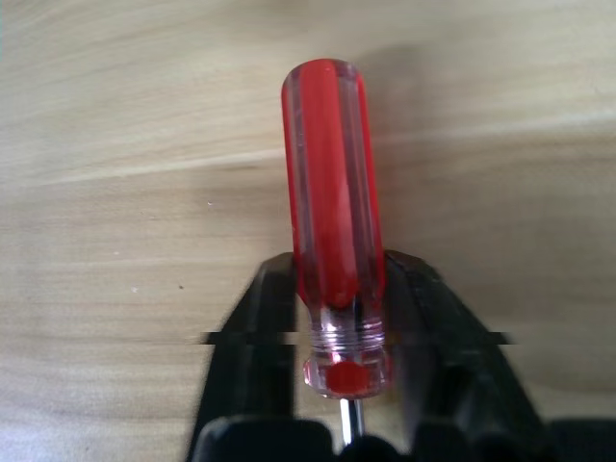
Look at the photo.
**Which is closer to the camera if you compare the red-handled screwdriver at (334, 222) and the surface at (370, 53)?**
The red-handled screwdriver at (334, 222).

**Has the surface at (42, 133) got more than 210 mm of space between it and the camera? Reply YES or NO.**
NO.

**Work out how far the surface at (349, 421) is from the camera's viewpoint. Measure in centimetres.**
10.4 cm.

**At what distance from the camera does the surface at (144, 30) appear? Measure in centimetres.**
14.2 cm.

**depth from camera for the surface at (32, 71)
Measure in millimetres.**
150 mm.

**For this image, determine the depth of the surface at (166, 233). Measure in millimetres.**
132 mm.

